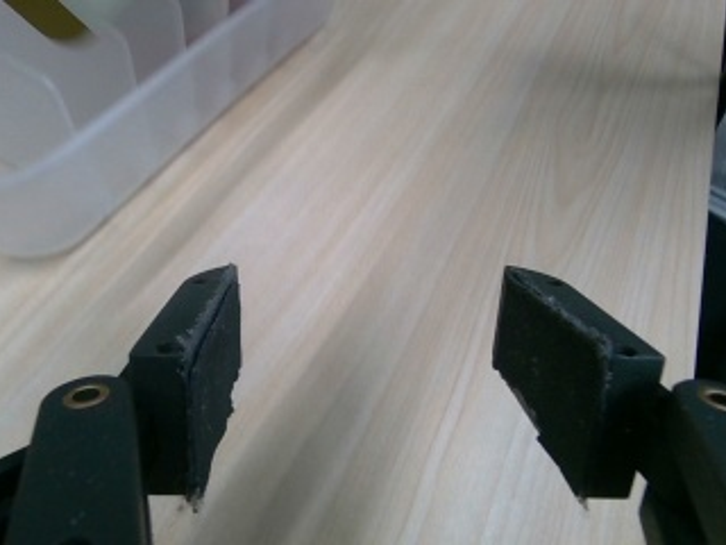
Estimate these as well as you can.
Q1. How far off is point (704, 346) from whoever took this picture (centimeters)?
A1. Around 28.1 cm

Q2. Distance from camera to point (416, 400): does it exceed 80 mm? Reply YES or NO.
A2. YES

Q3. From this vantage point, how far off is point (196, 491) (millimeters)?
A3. Around 72 mm

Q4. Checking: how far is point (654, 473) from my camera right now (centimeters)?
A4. Around 7.2 cm

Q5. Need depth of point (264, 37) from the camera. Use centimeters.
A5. Around 21.2 cm

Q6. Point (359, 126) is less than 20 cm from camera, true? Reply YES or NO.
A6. NO

